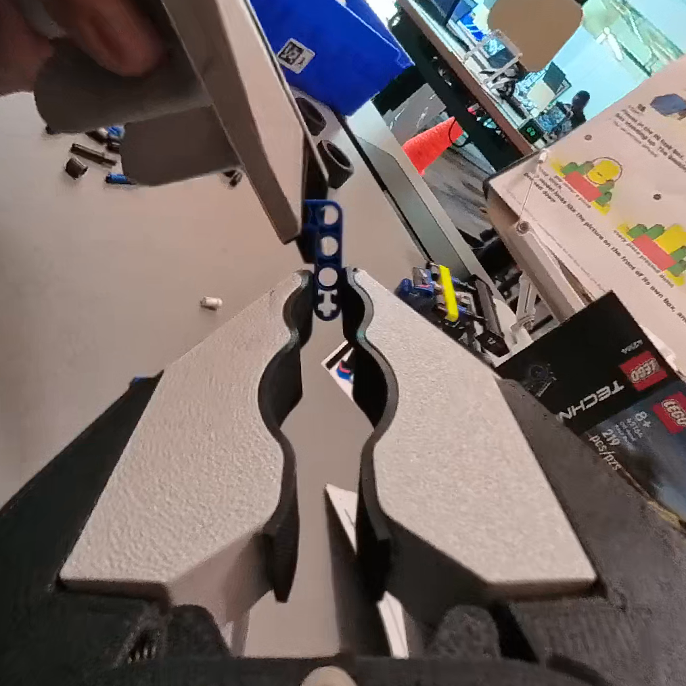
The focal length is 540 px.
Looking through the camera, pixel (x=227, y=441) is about 82 mm away.
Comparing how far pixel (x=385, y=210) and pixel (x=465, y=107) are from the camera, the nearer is pixel (x=385, y=210).
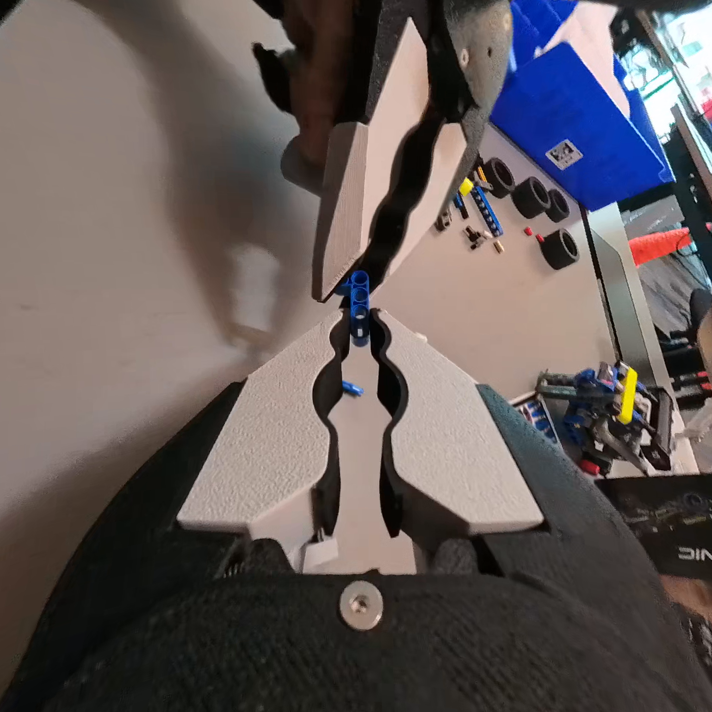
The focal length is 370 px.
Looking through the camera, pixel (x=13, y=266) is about 140 mm away.
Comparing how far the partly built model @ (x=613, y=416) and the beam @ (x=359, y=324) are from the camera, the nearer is the beam.
